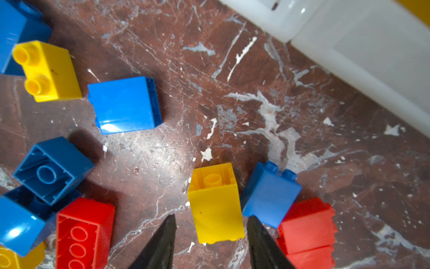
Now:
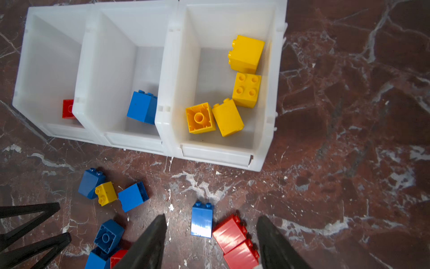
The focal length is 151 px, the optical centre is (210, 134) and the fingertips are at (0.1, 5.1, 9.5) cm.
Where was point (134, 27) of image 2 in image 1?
out of view
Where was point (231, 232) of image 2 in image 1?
[315, 229]
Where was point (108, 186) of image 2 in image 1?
[58, 57]
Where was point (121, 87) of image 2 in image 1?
out of view
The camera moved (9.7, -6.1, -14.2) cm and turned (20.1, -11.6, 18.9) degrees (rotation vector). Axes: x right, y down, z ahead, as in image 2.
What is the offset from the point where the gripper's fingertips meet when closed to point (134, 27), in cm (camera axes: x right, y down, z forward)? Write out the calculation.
Match in image 1: out of view, so can't triangulate
Depth by eye ≈ 22.5 cm
Right of the camera ≈ -11.2 cm
Down from the camera ≈ -14.8 cm
From the fingertips = (right, down, depth) - fingertips = (-11.2, -14.8, 22.5) - (0.1, 5.1, 9.5) = (-11.3, -19.9, 13.0) cm
Between the fingers? no
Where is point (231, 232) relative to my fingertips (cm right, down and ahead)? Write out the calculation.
Match in image 1: (315, 229)
Lens distortion: small
Without the rotation = (315, 229) rotated by (-20.1, 11.6, -18.9) degrees = (483, 291)
Disparity in x = 483 - 231 = 252 px
Pixels from centre = 483 - 210 = 273 px
Depth = (focal length * move right - pixels from centre * move ahead) / disparity = (151 * 9.7 - 273 * (-14.2)) / 252 = (1464.7 - (-3876.6)) / 252 = 5341.3 / 252 = 21.2 cm
Right of the camera ≈ 2.9 cm
Down from the camera ≈ 12.7 cm
From the fingertips = (right, down, depth) - fingertips = (2.9, 12.7, 21.2) - (0.1, 5.1, 9.5) = (2.8, 7.6, 11.7) cm
Between the fingers? no
